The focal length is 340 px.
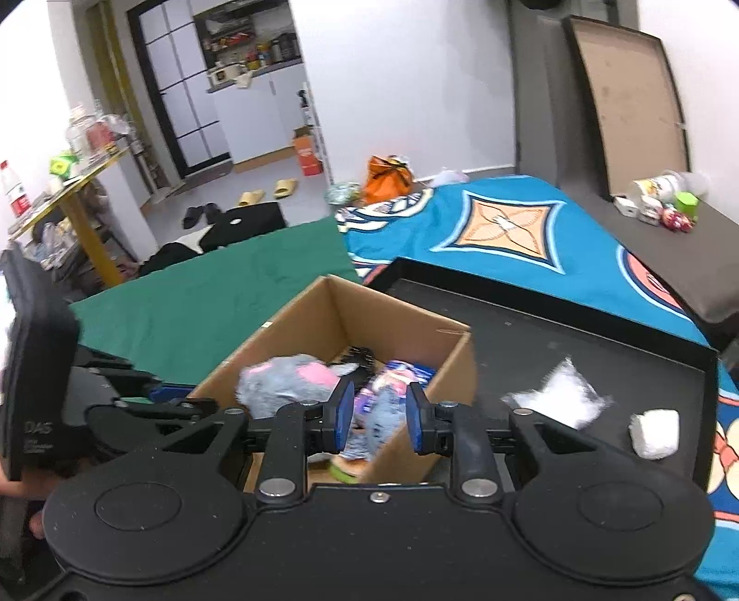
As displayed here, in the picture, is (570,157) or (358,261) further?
(570,157)

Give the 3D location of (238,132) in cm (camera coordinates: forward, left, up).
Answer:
(219.3, 105.9, 129.8)

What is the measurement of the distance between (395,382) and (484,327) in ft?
0.413

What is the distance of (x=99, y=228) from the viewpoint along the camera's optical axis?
1.148 meters

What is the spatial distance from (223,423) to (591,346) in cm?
33.4

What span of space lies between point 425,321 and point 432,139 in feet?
4.444

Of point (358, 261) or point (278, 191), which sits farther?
point (278, 191)

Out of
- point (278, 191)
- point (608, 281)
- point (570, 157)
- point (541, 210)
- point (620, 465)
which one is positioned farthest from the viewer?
point (278, 191)

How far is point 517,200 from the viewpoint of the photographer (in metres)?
0.523

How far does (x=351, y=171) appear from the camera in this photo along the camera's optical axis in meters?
1.424

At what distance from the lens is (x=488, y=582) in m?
0.035

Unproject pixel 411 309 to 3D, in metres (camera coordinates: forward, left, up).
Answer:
(0.258, -0.024, -0.003)

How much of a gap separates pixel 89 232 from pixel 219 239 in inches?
19.72

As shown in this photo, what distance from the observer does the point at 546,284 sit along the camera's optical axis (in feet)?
1.248

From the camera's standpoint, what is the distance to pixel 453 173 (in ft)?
4.327

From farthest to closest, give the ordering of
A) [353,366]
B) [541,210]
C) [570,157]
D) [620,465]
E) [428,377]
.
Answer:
[570,157] → [541,210] → [353,366] → [428,377] → [620,465]

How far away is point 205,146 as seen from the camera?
8.515ft

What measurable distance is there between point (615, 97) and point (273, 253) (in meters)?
0.759

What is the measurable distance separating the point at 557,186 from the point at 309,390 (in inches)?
24.80

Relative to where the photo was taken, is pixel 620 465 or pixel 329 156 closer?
pixel 620 465

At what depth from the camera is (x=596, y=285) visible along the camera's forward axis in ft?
1.177

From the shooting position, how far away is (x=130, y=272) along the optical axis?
135.2 cm

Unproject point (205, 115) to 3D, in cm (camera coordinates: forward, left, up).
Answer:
(240.3, 152.5, 166.3)
